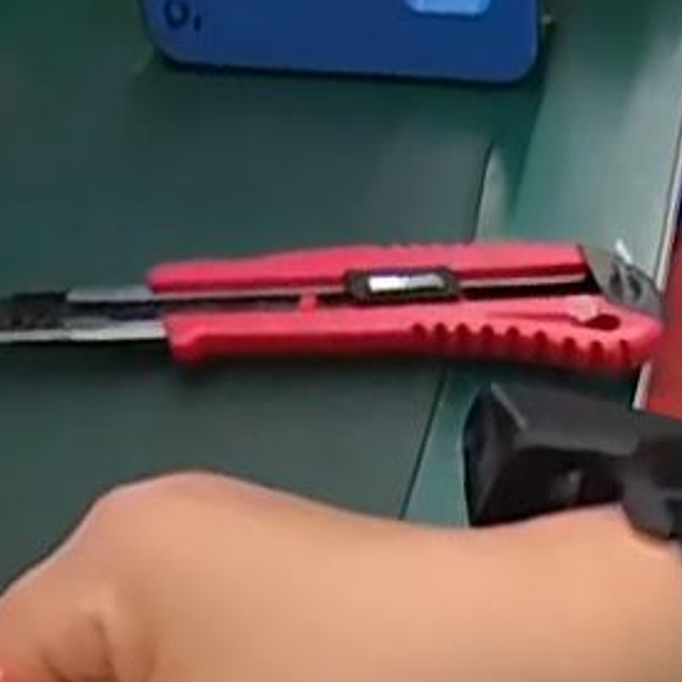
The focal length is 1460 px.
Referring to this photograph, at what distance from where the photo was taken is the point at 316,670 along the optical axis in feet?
0.829

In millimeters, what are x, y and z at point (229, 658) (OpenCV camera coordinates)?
(-19, 55, 255)

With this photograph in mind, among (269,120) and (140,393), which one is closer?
(140,393)

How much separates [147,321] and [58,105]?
135 mm

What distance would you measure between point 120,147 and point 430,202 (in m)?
0.103

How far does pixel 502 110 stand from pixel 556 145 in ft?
0.082

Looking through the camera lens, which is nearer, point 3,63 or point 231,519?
point 231,519

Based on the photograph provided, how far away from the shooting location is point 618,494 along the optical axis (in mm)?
279

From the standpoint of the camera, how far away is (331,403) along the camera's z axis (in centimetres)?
38.9

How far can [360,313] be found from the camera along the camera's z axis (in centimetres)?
38.1

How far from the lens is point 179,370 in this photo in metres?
0.391

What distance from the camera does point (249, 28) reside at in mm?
481

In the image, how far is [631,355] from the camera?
0.366 meters

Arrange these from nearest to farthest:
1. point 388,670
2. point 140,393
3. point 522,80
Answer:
point 388,670
point 140,393
point 522,80

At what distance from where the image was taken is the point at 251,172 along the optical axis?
1.564 ft

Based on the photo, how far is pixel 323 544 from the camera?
0.867ft

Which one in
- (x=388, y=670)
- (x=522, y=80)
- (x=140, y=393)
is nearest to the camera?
(x=388, y=670)

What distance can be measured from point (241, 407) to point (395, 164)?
4.67 inches

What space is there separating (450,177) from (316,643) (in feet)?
0.792

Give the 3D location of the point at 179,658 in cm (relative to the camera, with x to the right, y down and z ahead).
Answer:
(-2.8, 5.5, 25.6)

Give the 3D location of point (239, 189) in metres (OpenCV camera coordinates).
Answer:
(-0.033, -0.049, 0.475)

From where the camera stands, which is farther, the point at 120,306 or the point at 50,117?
the point at 50,117

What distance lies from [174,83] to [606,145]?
0.483ft
